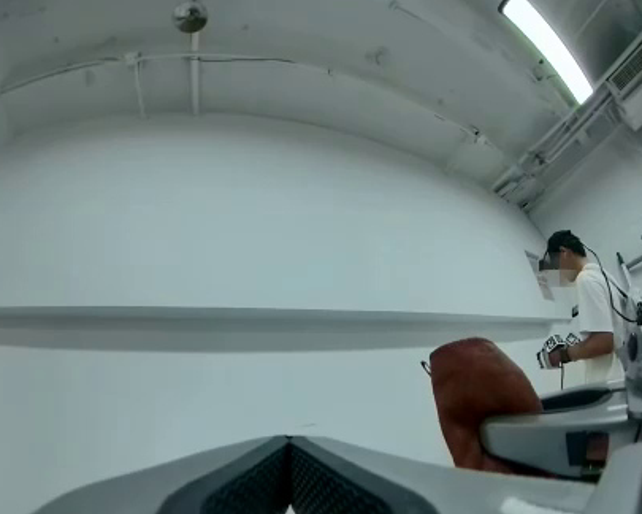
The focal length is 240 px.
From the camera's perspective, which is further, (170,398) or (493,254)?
(493,254)

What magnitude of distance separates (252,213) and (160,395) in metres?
0.917

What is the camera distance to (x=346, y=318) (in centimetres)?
110.0

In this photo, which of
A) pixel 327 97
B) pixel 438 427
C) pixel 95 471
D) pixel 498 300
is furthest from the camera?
pixel 327 97

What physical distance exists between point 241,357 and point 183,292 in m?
0.364

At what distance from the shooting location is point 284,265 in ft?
3.403

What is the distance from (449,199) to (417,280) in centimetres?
108.0

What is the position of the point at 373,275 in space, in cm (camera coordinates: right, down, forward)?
(25.7, 8.5, 118.2)

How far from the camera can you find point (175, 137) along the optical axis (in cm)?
132.5

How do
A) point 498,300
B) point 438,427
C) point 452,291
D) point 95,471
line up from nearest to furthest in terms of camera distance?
point 95,471
point 438,427
point 452,291
point 498,300

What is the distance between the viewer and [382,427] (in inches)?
36.45

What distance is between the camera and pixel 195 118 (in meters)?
1.505

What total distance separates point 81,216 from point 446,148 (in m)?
2.775

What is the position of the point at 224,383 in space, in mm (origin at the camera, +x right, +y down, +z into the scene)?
(-385, 498, 813)

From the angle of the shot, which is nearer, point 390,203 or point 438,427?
point 438,427

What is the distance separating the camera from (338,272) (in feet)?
3.667

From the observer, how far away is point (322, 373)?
975 mm

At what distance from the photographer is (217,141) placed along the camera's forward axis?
1400 mm

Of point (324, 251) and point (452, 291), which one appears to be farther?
point (452, 291)

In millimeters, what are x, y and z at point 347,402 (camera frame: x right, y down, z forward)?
(138, 637, 940)

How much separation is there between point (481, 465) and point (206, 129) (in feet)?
6.188

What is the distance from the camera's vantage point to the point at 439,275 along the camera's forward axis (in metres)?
1.380

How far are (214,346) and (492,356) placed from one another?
3.186 ft
